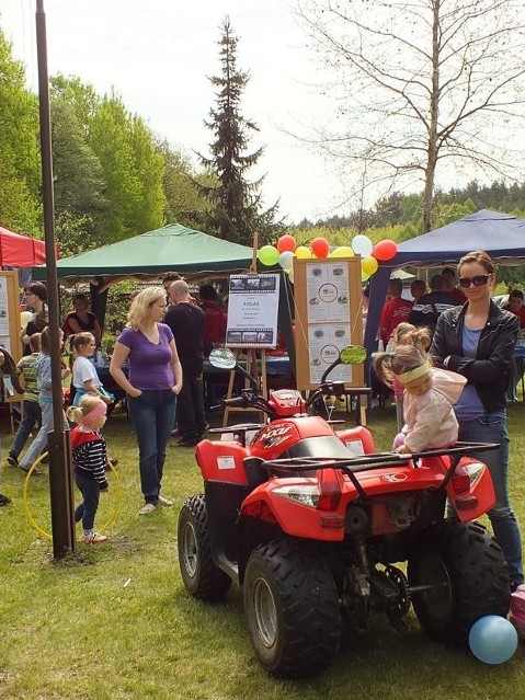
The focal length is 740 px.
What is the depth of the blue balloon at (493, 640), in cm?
303.9
